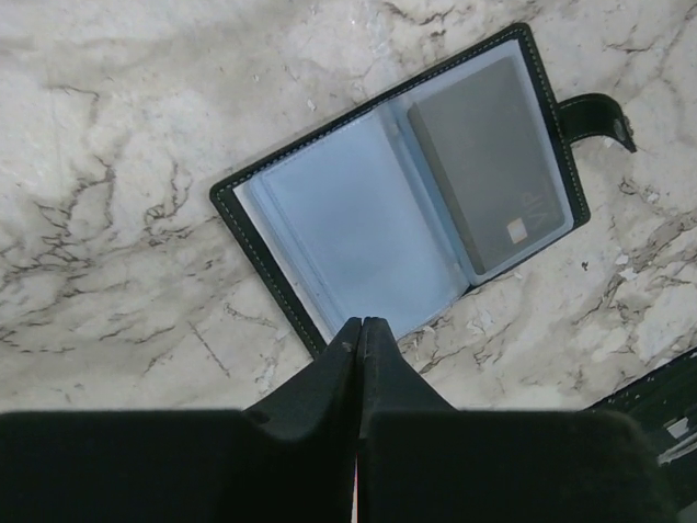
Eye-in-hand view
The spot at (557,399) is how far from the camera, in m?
approximately 0.270 m
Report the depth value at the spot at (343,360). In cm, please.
approximately 10.4 cm
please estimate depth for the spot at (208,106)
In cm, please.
approximately 19.2 cm
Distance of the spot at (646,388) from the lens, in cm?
approximately 28.6 cm
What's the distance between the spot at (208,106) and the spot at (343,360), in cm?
approximately 13.2 cm
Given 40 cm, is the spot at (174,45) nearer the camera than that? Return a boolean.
true
